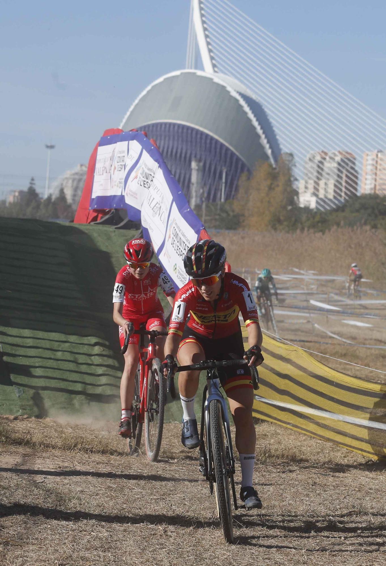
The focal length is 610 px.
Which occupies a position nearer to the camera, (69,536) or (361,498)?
(69,536)

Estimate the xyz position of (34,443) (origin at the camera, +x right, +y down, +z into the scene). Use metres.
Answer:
(-1.61, 1.64, 6.20)

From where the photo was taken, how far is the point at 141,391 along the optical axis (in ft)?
20.5

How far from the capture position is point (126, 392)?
6.25m

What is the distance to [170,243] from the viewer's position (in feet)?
32.4

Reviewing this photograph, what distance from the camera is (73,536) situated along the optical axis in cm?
397

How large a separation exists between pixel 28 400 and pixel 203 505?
11.4 ft

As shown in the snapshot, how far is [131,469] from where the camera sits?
5668mm

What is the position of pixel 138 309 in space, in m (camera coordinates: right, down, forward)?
(-0.58, 0.28, 6.51)

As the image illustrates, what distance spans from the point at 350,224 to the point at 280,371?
49667 millimetres

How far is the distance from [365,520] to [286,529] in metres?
0.75

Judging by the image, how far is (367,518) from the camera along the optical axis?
4773mm

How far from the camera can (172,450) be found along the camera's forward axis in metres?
6.55

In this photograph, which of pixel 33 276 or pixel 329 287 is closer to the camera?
pixel 33 276

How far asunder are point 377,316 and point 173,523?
14.2m

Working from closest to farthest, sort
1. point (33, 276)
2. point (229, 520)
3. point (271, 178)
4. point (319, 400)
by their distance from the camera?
point (229, 520) → point (319, 400) → point (33, 276) → point (271, 178)

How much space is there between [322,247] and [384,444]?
987 inches

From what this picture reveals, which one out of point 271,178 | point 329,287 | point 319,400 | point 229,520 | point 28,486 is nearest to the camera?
point 229,520

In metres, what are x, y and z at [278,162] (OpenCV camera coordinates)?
(9.36, -13.22, 66.56)

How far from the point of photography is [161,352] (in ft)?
20.2

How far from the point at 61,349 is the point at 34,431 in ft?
7.18

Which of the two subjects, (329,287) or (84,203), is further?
(329,287)

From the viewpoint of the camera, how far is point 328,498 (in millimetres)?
5203
